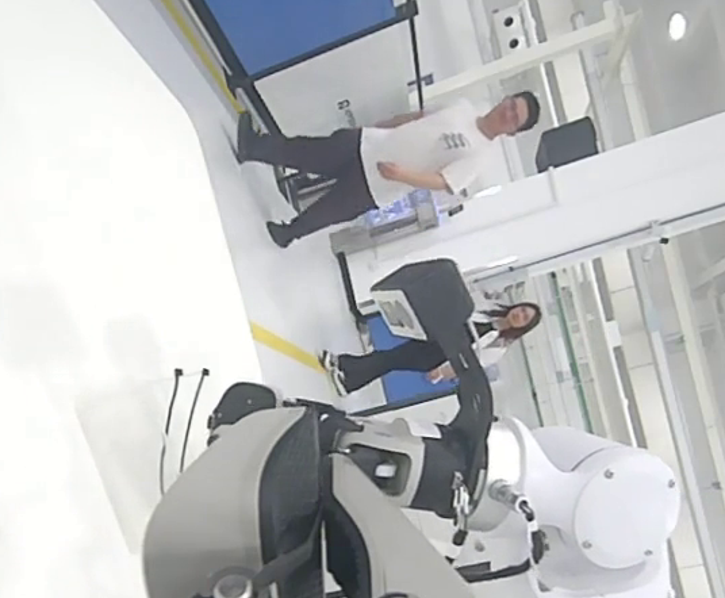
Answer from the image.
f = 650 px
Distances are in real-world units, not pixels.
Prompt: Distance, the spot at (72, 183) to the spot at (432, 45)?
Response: 4.36 m

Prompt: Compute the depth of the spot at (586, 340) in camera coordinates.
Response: 4.84 m

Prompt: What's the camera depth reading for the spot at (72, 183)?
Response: 0.42 m

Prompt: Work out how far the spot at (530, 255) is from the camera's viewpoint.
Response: 3.29 m

